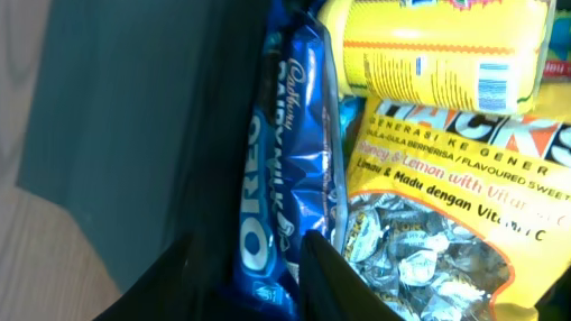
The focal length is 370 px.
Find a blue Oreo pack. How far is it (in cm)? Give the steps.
Location: (309, 176)
Edge pixels: (275, 156), (341, 150)
Size in the image = √((341 − 275)² + (156 − 150)²) = 66 px
True size ≈ 3.2 cm
Distance from the camera = focal length × true size ÷ size in the image = 370 × 3.2 ÷ 66 = 17.9 cm
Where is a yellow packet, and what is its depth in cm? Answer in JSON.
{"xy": [496, 175], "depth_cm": 14.3}
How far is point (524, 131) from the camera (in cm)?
14.4
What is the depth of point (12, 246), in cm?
35.0
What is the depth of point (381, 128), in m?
0.18
